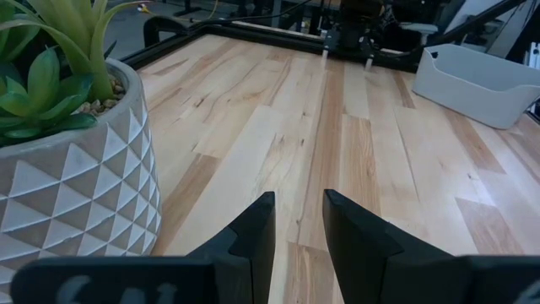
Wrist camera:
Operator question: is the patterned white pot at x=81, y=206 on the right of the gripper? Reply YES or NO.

NO

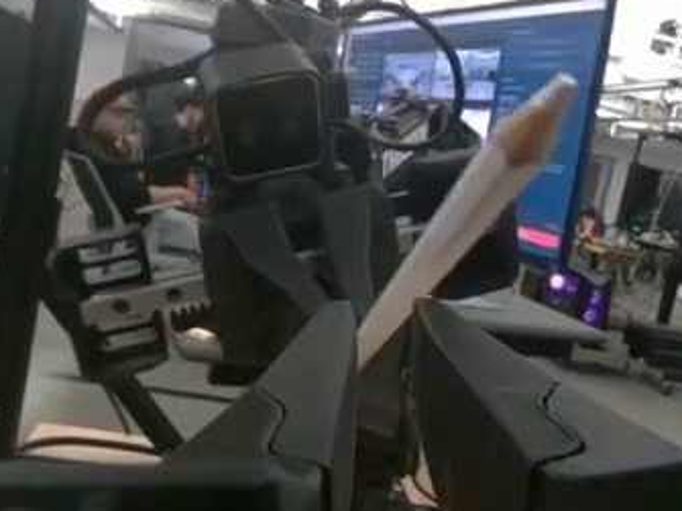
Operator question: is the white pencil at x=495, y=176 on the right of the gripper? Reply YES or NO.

YES

